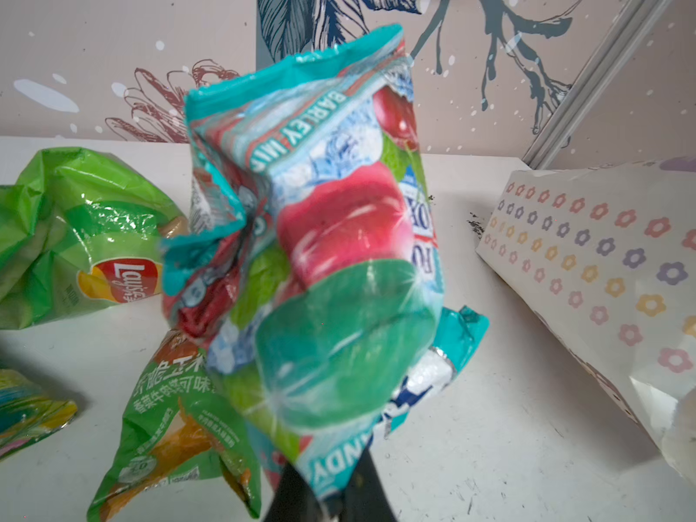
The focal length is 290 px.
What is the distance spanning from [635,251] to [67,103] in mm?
648

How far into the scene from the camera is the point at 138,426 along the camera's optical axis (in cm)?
19.2

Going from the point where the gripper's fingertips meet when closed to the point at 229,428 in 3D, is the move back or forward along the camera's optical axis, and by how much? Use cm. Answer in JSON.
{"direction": "forward", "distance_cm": 6.8}

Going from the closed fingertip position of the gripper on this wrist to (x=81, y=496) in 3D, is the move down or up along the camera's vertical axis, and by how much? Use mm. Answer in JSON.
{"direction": "down", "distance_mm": 92}

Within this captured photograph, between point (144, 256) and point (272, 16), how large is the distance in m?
0.37

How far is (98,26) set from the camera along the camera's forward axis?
33.9 centimetres

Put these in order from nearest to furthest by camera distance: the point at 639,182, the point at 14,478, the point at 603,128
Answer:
the point at 14,478, the point at 639,182, the point at 603,128

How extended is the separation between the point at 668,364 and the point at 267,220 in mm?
261

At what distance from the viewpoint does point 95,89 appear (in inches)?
14.83

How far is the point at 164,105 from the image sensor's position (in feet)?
1.37

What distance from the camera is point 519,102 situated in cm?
63.6

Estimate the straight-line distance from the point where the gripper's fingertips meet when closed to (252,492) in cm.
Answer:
9.9

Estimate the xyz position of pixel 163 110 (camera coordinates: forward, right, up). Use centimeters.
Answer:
(42.3, -28.3, 21.6)

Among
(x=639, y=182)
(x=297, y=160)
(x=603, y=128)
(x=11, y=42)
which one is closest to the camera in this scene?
(x=297, y=160)

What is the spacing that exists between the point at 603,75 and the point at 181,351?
84.1 cm

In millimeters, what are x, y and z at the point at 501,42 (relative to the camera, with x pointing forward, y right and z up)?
(536, 271, 363)

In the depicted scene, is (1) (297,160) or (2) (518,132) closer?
(1) (297,160)

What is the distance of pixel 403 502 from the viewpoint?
0.22 metres

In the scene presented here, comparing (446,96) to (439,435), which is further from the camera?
(446,96)

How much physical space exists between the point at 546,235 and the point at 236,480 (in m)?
0.33

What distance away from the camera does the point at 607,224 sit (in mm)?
253

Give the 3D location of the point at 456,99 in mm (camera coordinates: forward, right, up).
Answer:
(584, 208, 295)

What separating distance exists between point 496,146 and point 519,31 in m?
0.21

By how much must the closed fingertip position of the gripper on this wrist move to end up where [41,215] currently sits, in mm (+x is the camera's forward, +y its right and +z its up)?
(68, -179, 75)

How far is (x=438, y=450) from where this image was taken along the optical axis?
10.01 inches

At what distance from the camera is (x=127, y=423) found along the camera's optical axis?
19.3cm

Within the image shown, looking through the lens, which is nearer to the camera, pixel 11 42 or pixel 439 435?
pixel 439 435
